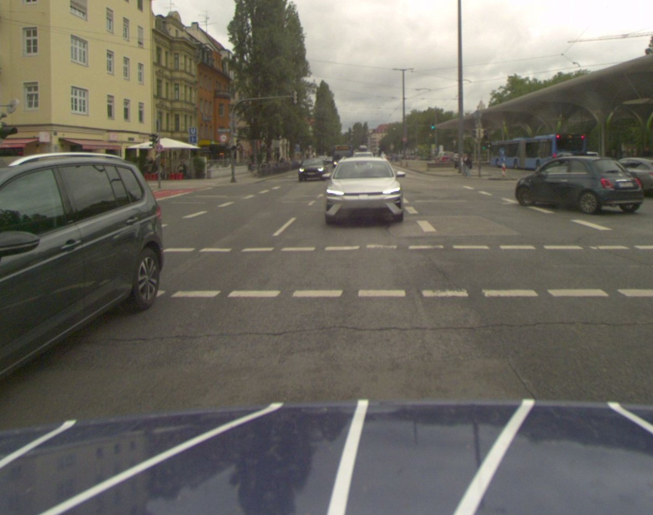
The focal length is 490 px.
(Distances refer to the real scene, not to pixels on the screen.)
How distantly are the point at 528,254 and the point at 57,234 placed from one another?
6816 millimetres

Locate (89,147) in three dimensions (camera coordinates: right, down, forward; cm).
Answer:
(-1609, -764, 3400)

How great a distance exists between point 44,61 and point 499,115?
4772 centimetres

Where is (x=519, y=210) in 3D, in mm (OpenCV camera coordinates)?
(5658, -1361, 13839)

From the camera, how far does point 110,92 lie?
39233 millimetres

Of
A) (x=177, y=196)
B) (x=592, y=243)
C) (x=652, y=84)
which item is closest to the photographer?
(x=592, y=243)

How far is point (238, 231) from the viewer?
38.2 ft

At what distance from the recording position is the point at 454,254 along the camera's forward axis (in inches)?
325

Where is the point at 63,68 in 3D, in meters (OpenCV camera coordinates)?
(-17.92, -12.93, 33.01)

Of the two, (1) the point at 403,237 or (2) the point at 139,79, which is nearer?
(1) the point at 403,237

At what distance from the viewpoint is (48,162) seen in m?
33.2

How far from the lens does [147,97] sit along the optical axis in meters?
46.0

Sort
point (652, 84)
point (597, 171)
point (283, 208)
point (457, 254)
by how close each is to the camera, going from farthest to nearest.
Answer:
1. point (652, 84)
2. point (283, 208)
3. point (597, 171)
4. point (457, 254)

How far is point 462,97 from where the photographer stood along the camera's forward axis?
33.3 meters

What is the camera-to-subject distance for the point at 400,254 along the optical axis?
8.40 m

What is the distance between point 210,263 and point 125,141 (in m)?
36.5

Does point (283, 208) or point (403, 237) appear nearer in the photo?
point (403, 237)

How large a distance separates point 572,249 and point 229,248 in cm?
626

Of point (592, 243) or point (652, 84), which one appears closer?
point (592, 243)

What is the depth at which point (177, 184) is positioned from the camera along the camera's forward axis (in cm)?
3112

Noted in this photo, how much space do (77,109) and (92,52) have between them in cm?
479

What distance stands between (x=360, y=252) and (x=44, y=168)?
104 feet

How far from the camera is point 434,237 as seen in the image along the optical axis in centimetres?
982
